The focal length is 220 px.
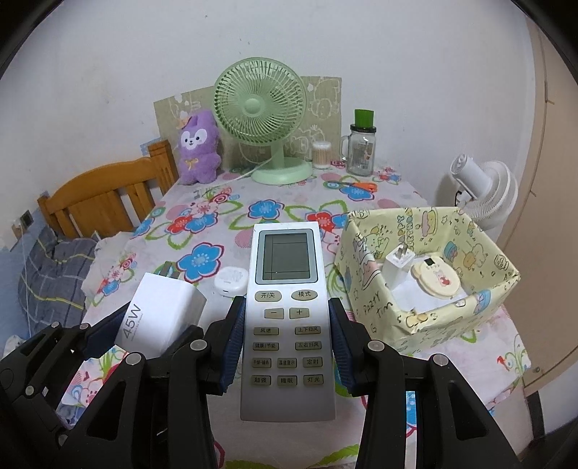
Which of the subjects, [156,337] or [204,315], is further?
[204,315]

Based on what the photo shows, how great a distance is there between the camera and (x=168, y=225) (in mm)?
444

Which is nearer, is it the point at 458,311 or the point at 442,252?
the point at 458,311

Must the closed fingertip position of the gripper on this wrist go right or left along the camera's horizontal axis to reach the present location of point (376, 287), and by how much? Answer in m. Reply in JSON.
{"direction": "right", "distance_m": 0.074}

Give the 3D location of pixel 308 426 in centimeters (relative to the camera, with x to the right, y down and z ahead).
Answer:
(2.0, 17.2, 16.1)

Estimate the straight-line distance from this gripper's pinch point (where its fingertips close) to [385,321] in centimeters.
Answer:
8.6

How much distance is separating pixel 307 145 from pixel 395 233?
0.494 metres

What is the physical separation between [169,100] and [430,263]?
796mm

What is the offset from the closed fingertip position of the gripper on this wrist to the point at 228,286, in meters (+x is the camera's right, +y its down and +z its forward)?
(-0.078, 0.015, 0.152)

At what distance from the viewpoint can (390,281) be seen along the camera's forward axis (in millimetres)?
263

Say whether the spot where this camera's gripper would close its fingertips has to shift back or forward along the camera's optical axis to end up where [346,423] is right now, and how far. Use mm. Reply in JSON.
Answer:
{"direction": "forward", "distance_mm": 30}

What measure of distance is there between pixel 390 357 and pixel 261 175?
0.562 metres

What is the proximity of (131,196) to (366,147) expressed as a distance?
825 millimetres

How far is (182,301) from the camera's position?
0.115m

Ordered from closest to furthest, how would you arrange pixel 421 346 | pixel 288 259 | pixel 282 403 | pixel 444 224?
1. pixel 282 403
2. pixel 288 259
3. pixel 421 346
4. pixel 444 224

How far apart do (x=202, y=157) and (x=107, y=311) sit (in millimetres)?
467

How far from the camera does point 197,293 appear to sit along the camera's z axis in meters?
0.126

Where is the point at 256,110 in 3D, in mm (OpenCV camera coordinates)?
(-63, -281, 394)

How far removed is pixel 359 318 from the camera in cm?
22.4

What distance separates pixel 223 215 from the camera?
457 millimetres

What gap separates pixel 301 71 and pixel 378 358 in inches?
27.39

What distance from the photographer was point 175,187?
612mm

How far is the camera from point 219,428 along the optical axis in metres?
0.159

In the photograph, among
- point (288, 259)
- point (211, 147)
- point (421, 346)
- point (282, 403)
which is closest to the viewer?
point (282, 403)

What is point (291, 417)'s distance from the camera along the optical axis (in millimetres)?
77

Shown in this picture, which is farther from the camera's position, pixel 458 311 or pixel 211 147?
pixel 211 147

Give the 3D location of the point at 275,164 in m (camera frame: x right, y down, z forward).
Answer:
(-0.032, -0.224, 0.575)
